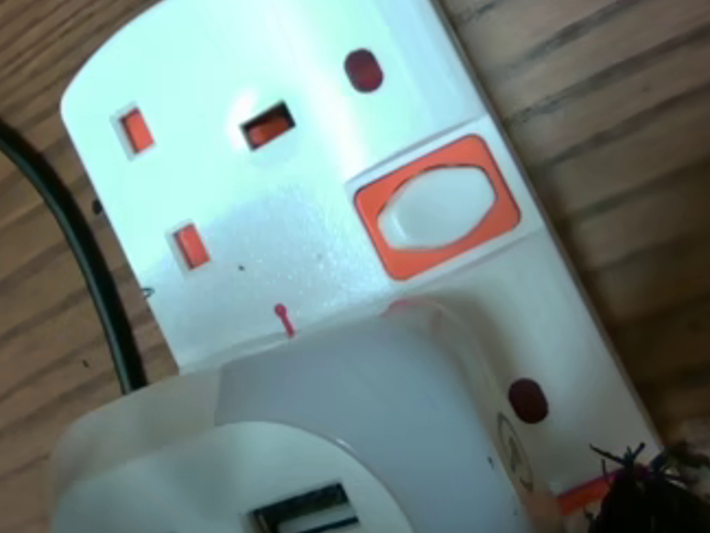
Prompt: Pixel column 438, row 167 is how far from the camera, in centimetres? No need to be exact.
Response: 11 centimetres

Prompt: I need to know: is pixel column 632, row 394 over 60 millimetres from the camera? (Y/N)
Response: Y

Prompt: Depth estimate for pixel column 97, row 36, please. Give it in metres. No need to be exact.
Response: 0.15 metres

